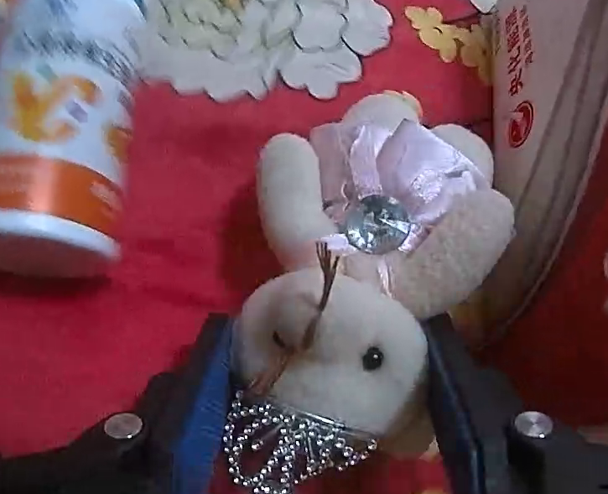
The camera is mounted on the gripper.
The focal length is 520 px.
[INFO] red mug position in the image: not in view
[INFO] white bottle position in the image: 49,109
